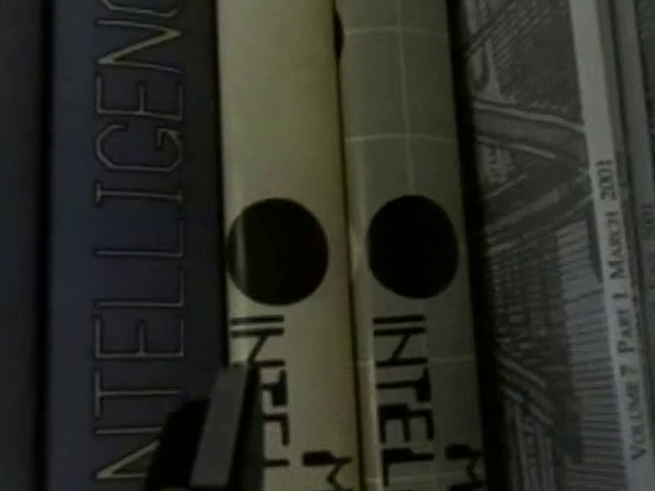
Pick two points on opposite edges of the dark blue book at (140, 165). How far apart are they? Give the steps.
True span ~ 3.5 cm
Endpoints: (52, 164), (219, 166)
Span in pixels = sqrt((219 - 52)**2 + (166 - 164)**2) = 167 px
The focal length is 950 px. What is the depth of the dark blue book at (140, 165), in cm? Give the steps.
Depth = focal length * true span / span in pixels = 950 * 3.5 / 167 = 19.9 cm
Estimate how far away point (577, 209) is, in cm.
20.0
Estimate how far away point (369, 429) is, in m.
0.208
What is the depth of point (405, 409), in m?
0.208
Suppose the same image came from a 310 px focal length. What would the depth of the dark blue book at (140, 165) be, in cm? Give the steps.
Depth = focal length * true span / span in pixels = 310 * 3.5 / 167 = 6.5 cm
